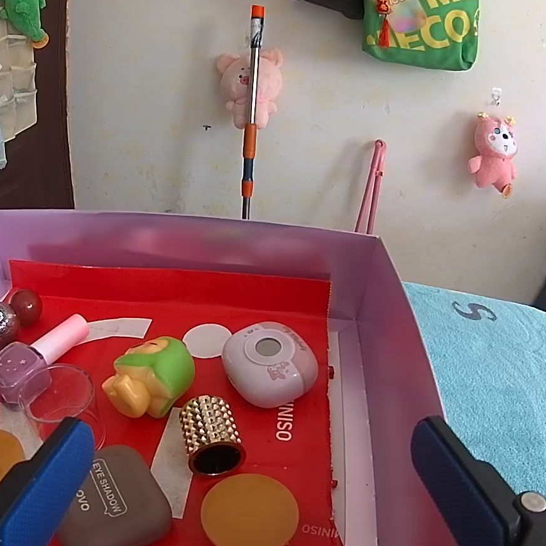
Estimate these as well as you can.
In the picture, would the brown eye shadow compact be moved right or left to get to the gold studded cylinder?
Right
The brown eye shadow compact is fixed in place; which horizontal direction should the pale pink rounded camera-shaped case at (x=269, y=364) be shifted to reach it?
Left
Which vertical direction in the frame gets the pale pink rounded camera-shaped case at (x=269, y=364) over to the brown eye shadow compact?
Down
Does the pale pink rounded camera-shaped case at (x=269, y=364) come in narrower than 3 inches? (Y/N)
Y
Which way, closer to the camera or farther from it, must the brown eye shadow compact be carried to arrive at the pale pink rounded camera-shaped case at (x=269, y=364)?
Farther
